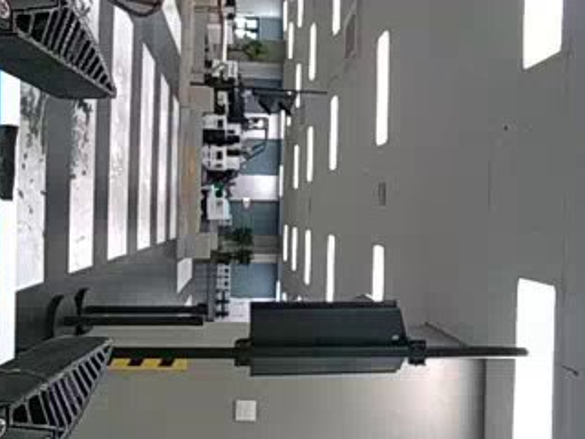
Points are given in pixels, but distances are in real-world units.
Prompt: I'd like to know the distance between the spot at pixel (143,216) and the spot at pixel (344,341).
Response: 3.16 m.

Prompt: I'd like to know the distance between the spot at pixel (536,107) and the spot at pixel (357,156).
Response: 3.13 m.

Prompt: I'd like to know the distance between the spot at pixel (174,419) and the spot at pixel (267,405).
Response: 0.56 m.

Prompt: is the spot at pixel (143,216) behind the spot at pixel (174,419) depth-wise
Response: Yep.

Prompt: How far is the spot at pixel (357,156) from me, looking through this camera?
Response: 5.29 m.

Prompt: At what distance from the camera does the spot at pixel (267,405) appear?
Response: 2.39 m.

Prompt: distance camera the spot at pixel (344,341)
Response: 1.77 m.

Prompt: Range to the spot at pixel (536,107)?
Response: 2.20 m.

